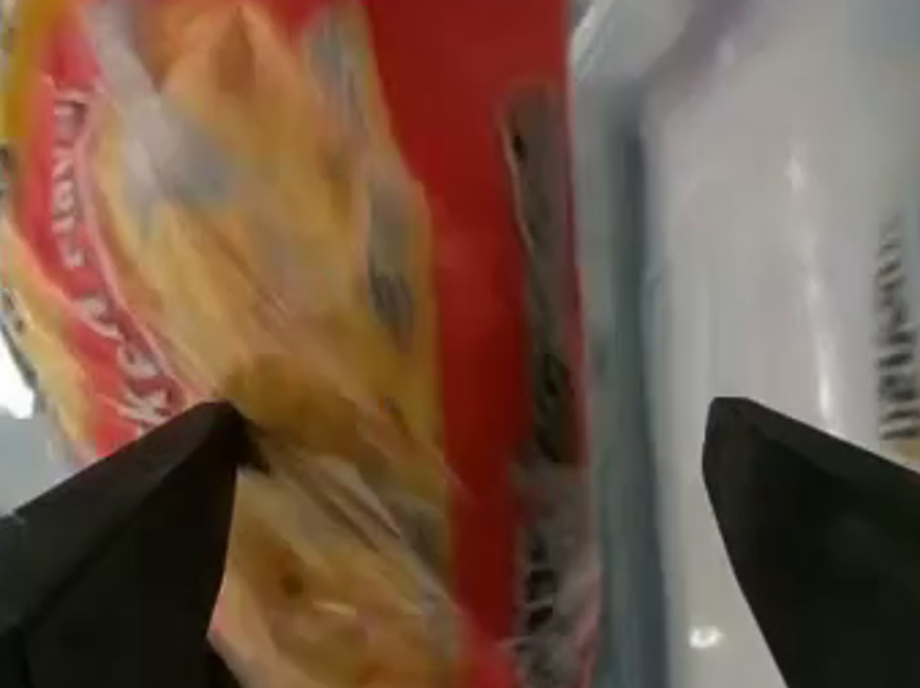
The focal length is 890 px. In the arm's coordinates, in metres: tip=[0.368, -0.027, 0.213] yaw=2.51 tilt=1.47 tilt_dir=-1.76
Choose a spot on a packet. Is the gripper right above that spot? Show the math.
Packet: at (276, 254)
Where the gripper would land: (488, 439)
Offset right in the picture ~ 0.014 m, after correcting for the viewing angle (in raw pixels, the point is left of the landing spot)
Offset up in the picture ~ 0.011 m
Picture right, in the arm's axes = (cos(yaw), sin(yaw)) = (cos(2.51), sin(2.51)) = (-0.807, 0.590)
Picture up, in the arm's axes = (-sin(yaw), cos(yaw)) = (-0.590, -0.807)
Move = offset right * picture right + offset up * picture up = 0.014 * (-0.807, 0.590) + 0.011 * (-0.590, -0.807) = (-0.018, -0.001) m
Target = tip + move = (0.368, -0.027) + (-0.018, -0.001) = (0.350, -0.028) m
Distance to move = sqrt((-0.018)**2 + (-0.001)**2) = 0.018 m
Lined up (within 0.02 m)? 0.018 < 0.02, so yes
